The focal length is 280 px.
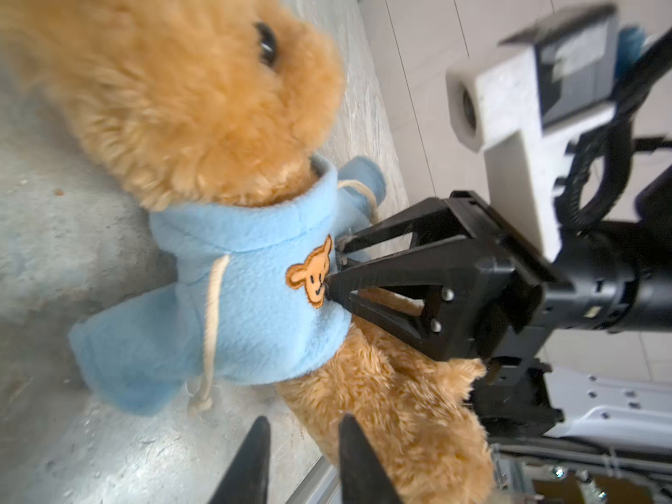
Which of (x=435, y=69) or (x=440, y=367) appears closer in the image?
(x=440, y=367)

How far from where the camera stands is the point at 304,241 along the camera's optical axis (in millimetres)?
137

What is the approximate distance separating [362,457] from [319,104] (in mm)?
126

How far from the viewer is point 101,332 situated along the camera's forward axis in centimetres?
10.3

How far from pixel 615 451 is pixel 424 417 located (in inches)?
27.17

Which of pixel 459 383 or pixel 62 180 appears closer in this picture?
pixel 62 180

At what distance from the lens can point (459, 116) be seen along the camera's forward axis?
0.136 meters

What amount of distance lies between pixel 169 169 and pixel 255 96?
1.66 inches

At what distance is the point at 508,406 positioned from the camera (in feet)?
1.066

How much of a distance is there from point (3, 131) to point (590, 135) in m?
0.258

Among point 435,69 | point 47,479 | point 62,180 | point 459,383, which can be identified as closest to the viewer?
point 47,479

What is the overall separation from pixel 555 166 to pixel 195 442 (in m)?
0.222

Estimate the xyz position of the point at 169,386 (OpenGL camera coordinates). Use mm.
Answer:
(-74, -56, -114)

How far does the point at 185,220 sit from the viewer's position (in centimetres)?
11.4

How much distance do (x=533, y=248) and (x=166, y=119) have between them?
16.3 centimetres

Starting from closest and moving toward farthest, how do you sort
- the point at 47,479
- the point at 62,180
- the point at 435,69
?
the point at 47,479 < the point at 62,180 < the point at 435,69

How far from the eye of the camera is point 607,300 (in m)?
0.158

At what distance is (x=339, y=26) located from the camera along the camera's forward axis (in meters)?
0.524

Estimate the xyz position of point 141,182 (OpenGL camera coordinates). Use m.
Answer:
(-0.076, 0.025, -0.103)

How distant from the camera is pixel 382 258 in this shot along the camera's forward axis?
0.152 meters

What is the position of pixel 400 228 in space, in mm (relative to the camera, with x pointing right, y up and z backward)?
(39, 13, -182)

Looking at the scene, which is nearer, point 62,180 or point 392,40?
point 62,180

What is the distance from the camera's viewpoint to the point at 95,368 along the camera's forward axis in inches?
3.92
